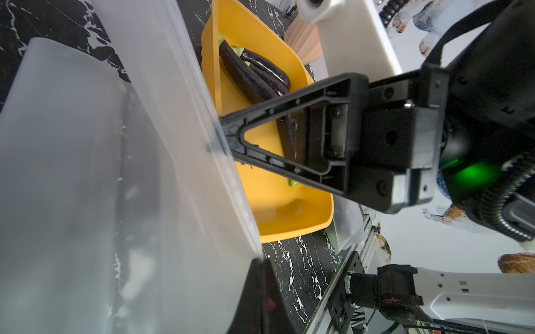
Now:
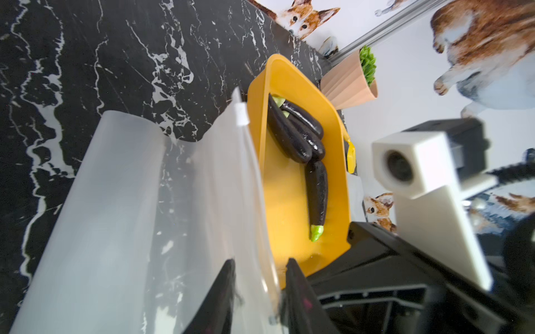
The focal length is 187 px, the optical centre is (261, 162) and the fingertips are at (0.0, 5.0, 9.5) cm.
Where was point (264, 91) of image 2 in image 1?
[212, 31]
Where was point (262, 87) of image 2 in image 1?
[211, 25]
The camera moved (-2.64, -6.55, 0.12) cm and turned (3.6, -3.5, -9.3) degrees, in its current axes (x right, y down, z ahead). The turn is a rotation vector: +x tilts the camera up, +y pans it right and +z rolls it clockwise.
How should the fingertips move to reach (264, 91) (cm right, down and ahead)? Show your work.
In image 1: (212, 31)
Lens distortion: small
Corrected for the turn = (212, 31) rotated by (-3.6, 3.5, 9.3) degrees = (245, 44)
Parallax in y = 44 − 91 = -47 px
Pixels from centre = 44 − 162 = -118 px
Depth = (focal length × move down − pixels from centre × move ahead) ÷ parallax = (187 × (-6.55) − (-118) × 0.12) ÷ (-47) = (-1224.85 − (-14.16)) ÷ (-47) = -1210.69 ÷ (-47) = 25.8 cm
Right of the camera ≈ 0.3 cm
Down from the camera ≈ -9.2 cm
Offset = (right, down, depth) − fingertips = (0.3, -9.2, 25.8) − (0.0, 5.0, 9.5) = (0.3, -14.2, 16.3) cm
Between the fingers? no
